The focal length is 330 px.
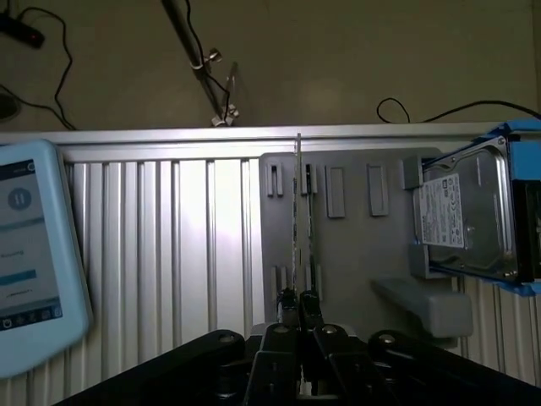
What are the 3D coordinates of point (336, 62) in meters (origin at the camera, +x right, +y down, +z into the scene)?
(0.259, -0.559, 1.280)

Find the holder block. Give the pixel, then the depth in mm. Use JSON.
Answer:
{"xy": [355, 255], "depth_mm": 360}

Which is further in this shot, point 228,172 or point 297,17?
point 297,17

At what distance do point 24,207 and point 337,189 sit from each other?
32.2 cm

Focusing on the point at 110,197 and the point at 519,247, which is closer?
the point at 519,247

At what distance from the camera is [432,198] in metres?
0.315

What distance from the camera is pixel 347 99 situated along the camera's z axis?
1267 mm

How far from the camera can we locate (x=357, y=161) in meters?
0.367

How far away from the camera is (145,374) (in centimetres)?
8.1

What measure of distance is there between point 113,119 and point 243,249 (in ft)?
3.631

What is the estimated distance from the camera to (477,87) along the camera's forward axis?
127.5 cm

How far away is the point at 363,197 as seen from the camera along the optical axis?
36.4cm

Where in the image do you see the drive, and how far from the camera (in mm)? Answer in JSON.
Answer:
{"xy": [465, 212], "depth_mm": 261}

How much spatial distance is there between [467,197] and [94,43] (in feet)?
4.783

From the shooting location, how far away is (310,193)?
13.99 inches

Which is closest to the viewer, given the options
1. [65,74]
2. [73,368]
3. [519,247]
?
[519,247]

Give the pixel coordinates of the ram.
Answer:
(296, 212)

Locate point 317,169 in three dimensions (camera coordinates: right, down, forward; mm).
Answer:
(52, -41, 364)

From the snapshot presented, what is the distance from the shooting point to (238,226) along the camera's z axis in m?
0.372

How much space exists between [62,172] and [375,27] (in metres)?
1.324
